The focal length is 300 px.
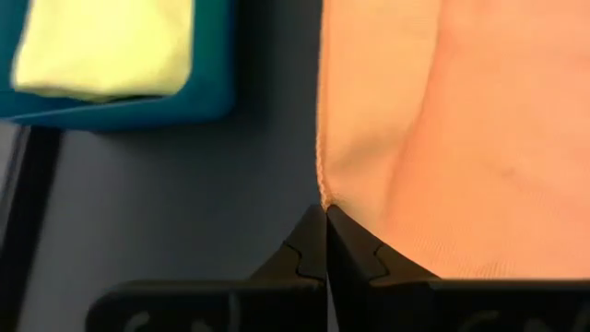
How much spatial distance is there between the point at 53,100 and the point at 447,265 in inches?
12.96

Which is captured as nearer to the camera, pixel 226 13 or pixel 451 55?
pixel 451 55

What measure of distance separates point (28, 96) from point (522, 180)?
1.209 ft

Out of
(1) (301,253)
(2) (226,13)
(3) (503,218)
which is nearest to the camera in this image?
(1) (301,253)

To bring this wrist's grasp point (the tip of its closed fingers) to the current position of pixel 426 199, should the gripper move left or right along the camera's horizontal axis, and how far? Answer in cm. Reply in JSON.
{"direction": "right", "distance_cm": 6.8}

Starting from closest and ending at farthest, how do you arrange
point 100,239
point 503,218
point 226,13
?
point 503,218
point 226,13
point 100,239

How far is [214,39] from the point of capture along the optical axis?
207mm

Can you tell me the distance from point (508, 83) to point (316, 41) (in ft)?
0.437

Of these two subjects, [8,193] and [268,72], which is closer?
[268,72]

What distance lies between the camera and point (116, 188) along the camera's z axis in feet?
0.888

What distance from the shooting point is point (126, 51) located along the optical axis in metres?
0.235

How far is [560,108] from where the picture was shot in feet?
0.565

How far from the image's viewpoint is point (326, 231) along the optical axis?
0.277 feet

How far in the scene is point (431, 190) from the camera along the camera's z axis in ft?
0.594

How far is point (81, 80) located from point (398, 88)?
24.2cm

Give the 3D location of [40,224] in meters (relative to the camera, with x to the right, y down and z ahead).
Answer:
(-0.254, 0.055, 0.292)

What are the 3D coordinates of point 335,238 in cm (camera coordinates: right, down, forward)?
(1.1, 1.9, 8.3)

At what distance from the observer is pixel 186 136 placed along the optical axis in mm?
256

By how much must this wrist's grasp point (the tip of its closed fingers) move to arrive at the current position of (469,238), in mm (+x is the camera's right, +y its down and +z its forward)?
(91, 22, 65)

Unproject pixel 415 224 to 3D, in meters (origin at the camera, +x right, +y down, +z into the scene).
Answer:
(0.071, 0.033, 0.179)

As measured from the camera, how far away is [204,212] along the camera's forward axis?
0.241 m

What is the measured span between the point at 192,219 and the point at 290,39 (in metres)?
0.166

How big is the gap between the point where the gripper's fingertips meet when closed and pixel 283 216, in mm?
114

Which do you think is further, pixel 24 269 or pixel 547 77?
pixel 24 269

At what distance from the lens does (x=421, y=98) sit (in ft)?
0.618

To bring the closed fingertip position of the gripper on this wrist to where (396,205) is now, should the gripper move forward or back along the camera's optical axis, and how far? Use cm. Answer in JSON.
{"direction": "forward", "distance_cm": 7.2}

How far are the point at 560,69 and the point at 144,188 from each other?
1.024 ft
